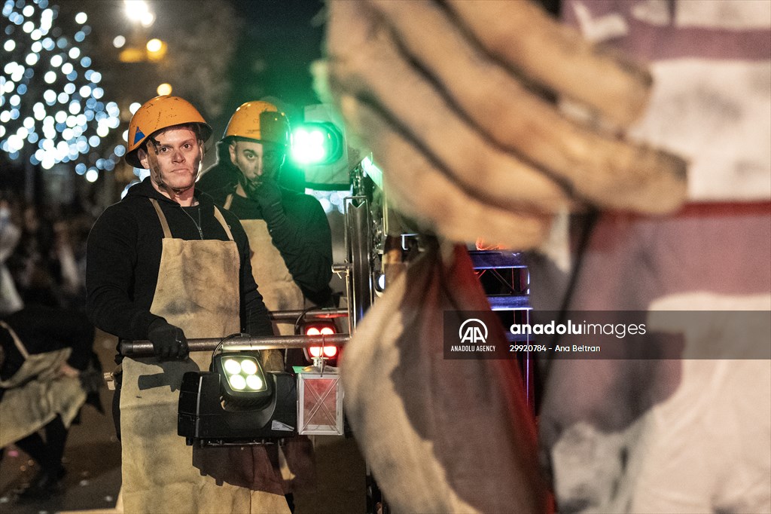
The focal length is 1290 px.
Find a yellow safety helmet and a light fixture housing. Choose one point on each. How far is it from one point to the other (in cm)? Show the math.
Yellow safety helmet: at (161, 120), depth ≈ 327.6 cm
Light fixture housing: at (242, 378), depth ≈ 294.4 cm
Gap across the image ≈ 66.7 cm
Depth gap = 327.6 - 294.4 = 33.2 cm
Total distance = √(gap across the image² + depth gap²) = √(66.7² + 33.2²) = 74.5 cm
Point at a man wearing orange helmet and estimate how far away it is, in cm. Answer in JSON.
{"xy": [169, 309], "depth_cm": 321.2}
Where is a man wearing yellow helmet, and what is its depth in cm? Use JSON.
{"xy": [275, 210], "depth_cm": 391.7}
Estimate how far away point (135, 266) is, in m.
3.22
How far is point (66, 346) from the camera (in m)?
5.22
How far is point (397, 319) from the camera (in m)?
2.27
